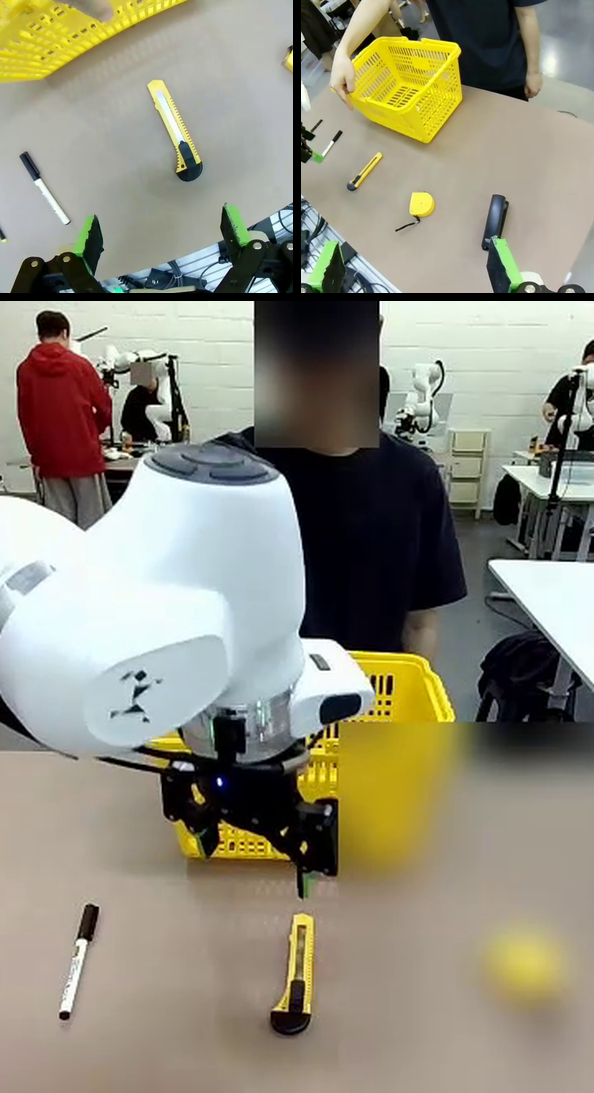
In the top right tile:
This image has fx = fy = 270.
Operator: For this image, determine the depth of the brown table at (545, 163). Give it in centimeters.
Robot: 62.6 cm
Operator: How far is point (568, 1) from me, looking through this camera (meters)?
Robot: 2.648 m
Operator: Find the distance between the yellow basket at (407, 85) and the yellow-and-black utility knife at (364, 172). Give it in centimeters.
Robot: 35.9 cm
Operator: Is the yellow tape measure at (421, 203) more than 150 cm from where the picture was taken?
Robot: no
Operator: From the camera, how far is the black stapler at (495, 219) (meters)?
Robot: 0.531 m
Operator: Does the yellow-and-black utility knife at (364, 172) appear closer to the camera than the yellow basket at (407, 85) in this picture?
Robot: yes
